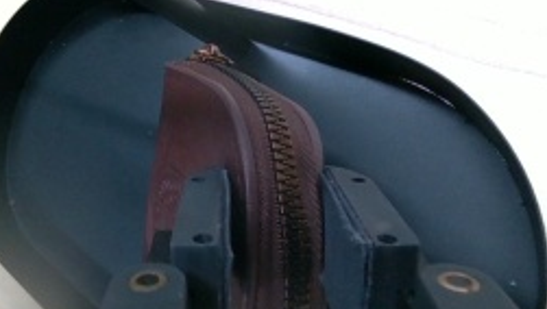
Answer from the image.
Measured from the camera, pixel column 192, row 207 is 4 inches away.
The estimated depth of the pouch at column 260, row 212 from the camera is 4 inches.
Relative to the camera, the tray at column 445, row 179 sits at a depth of 6 inches.
Of pixel column 51, row 155 and pixel column 256, row 233, the one with the larger depth is pixel column 51, row 155.
Pixel column 426, row 133 has a depth from the camera of 7 inches.
Pixel column 221, row 22 is at a depth of 8 inches.
